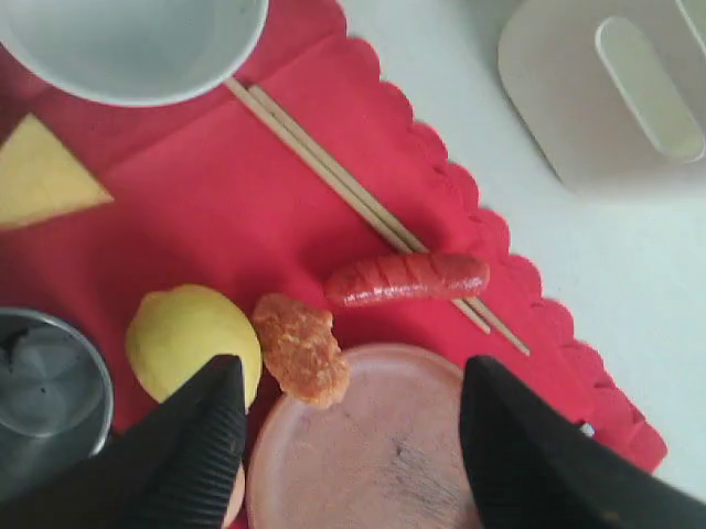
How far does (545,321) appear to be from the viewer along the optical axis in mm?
354

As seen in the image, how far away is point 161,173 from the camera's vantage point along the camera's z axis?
0.30 m

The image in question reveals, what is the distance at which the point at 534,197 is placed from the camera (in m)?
0.36

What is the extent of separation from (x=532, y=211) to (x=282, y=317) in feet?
0.61

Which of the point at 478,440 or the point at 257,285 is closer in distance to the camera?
the point at 478,440

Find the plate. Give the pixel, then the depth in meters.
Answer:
(375, 452), 0.311 meters

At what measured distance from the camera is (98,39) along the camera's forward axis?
28.9 cm

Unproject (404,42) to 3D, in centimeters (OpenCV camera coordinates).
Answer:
(3.5, -12.9, 35.1)

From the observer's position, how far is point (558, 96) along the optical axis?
0.32 metres

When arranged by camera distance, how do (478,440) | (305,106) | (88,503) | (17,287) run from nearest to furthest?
(88,503) → (478,440) → (17,287) → (305,106)

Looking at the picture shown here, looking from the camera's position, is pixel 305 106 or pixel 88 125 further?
pixel 305 106

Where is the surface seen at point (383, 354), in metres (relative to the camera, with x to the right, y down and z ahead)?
(0.019, 0.063, 0.308)

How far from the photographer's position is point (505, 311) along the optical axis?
0.34 metres

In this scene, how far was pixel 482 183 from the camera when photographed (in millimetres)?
355

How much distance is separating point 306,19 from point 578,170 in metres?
0.19

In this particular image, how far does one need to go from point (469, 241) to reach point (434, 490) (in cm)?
14.9

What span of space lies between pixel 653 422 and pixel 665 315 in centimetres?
7.4

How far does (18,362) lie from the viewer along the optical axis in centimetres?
27.1
